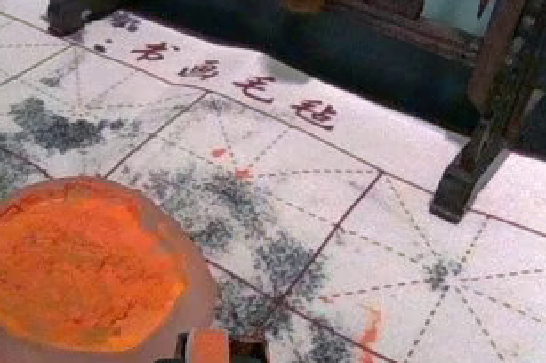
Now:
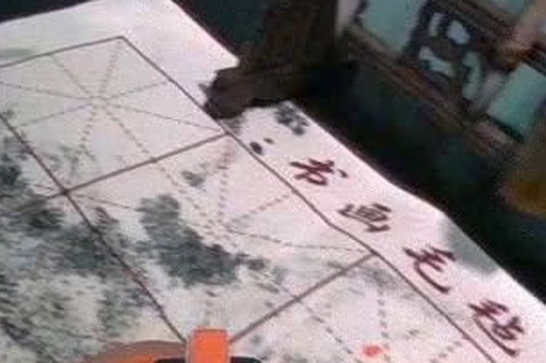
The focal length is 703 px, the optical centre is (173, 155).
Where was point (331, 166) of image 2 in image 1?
[164, 45]
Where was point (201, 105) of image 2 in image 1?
[46, 31]
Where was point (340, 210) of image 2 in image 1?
[178, 73]
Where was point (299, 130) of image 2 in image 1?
[133, 28]
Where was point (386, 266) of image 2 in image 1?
[220, 96]
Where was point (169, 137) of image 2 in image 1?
[24, 59]
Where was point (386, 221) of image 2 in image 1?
[216, 69]
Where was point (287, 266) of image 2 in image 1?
[141, 118]
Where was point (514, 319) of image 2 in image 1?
[328, 107]
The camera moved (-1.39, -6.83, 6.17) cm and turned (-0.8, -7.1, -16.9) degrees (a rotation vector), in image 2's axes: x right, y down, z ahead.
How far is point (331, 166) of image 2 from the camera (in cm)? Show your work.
In image 1: (164, 45)
Lens distortion: small
Corrected for the turn = (164, 45) rotated by (0.8, 7.1, 16.9) degrees = (285, 49)
Disparity in y = 49 - 166 = -117 px
Pixels from centre = 49 - 155 = -106 px
Depth = (focal length · move down - pixels from centre · move ahead) / disparity = (703 · (-6.83) - (-106) · 6.17) / (-117) = (-4801.49 - (-654.02)) / (-117) = -4147.47 / (-117) = 35.4 cm
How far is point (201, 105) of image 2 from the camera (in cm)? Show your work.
In image 1: (46, 31)
Lens distortion: small
Corrected for the turn = (46, 31) rotated by (0.8, 7.1, 16.9) degrees = (175, 4)
Disparity in y = 4 - 105 = -101 px
Pixels from centre = 4 - 155 = -151 px
Depth = (focal length · move down - pixels from centre · move ahead) / disparity = (703 · (-6.83) - (-151) · 6.17) / (-101) = (-4801.49 - (-931.67)) / (-101) = -3869.82 / (-101) = 38.3 cm
